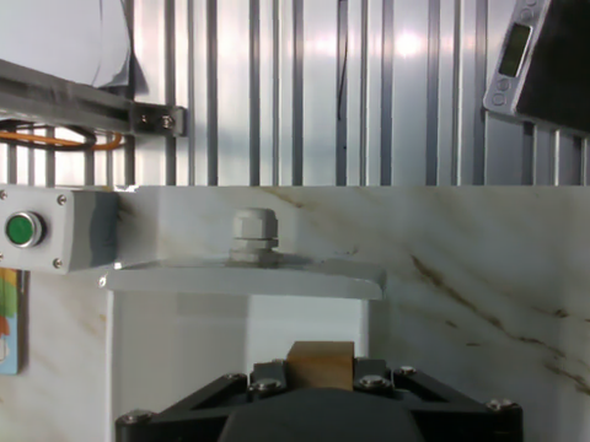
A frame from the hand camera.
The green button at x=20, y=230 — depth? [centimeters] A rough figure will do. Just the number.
46
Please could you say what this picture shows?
It shows a close view from a gripper holding a brown block over a work area with a marble-patterned surface and a ribbed metal panel.
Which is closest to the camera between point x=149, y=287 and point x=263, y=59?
point x=149, y=287
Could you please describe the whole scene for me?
A dark gripper at the bottom of the view holds a brown block above a pale, box-like enclosure on a white marble-patterned surface. To the left is a grey box with a round green button, and a ribbed metal surface runs across the top. A digital scale with a dark platform sits at the upper right, with white paper and a metal bar at the upper left.
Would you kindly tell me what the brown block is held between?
The brown block is between the dark jaws of the gripper.
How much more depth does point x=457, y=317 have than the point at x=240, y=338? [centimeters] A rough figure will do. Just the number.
7
